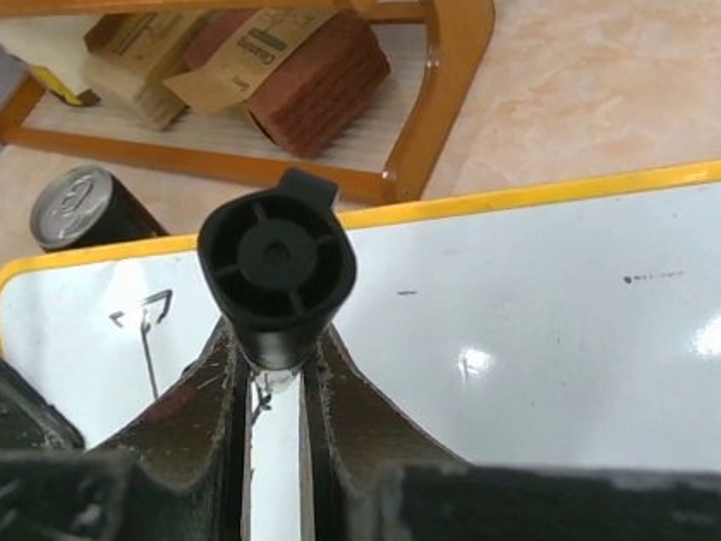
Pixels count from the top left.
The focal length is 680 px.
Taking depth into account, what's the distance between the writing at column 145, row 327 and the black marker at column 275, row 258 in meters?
Approx. 0.186m
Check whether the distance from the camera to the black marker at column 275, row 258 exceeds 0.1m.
No
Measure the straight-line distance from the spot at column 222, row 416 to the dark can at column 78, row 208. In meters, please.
Approx. 0.300m
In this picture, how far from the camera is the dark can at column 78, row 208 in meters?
Approx. 0.352m
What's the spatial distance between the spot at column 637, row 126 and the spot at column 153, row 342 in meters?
Approx. 0.336m
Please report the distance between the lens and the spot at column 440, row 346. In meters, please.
Approx. 0.214m
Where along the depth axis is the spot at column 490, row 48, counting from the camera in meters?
Approx. 0.510m
